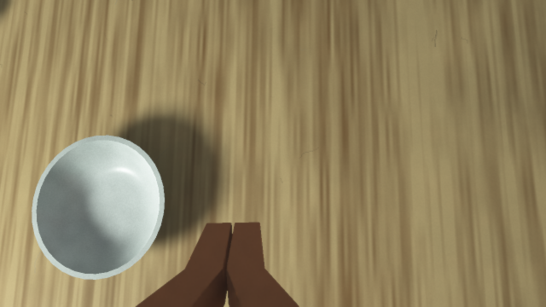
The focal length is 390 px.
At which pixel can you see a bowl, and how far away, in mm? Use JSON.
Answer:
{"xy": [98, 207], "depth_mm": 247}

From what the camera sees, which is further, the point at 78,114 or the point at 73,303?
the point at 78,114

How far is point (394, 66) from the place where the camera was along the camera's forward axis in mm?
239

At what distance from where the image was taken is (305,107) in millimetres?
243

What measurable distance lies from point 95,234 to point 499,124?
9.85 inches

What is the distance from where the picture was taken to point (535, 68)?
0.743ft

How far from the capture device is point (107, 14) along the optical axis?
276 millimetres

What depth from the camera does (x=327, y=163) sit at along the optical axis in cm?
23.5

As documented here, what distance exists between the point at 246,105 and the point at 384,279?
0.132m

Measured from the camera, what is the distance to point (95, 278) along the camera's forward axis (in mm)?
219

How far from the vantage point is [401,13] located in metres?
0.244

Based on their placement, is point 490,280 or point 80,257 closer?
point 490,280

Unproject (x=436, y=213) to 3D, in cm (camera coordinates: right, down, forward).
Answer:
(9.2, 3.4, 22.1)

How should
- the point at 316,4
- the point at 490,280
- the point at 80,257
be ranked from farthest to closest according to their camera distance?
the point at 316,4
the point at 80,257
the point at 490,280

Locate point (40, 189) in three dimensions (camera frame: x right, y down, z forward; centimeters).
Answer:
(-13.9, 2.2, 23.3)

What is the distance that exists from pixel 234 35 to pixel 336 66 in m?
0.071

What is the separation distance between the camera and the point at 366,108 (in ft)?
0.778

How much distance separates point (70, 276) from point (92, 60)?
0.144 m
